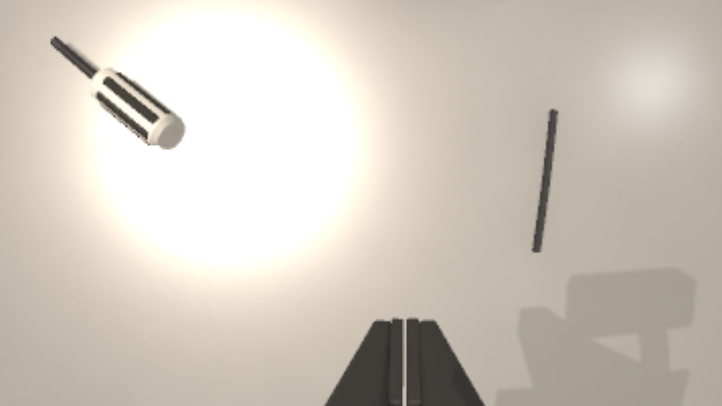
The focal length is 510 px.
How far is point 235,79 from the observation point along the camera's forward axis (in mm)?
265

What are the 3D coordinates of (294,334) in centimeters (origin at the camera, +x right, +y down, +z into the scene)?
(-3.5, 6.9, 26.2)

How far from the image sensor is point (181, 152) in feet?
0.87

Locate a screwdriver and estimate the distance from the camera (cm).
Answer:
(124,99), 24.8 cm

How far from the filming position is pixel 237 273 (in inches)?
10.38

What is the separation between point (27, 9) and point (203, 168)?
0.581 feet

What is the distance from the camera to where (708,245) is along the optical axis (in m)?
0.25

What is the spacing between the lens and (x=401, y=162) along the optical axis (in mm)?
259

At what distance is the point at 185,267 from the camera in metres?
0.27

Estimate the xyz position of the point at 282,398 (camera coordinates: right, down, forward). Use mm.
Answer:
(-43, 107, 262)

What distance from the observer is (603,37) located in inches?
9.96

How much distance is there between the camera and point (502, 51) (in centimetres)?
25.6
